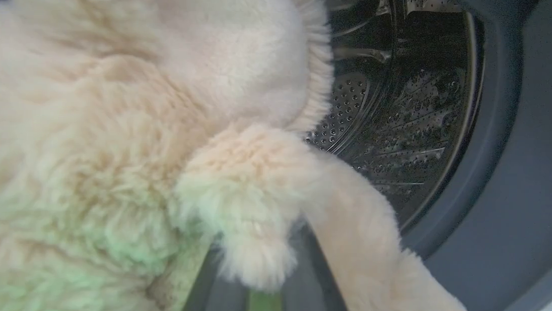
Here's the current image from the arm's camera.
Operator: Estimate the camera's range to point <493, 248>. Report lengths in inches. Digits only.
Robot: 5.2
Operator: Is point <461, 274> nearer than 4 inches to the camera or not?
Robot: No
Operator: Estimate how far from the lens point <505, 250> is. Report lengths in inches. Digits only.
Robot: 4.9
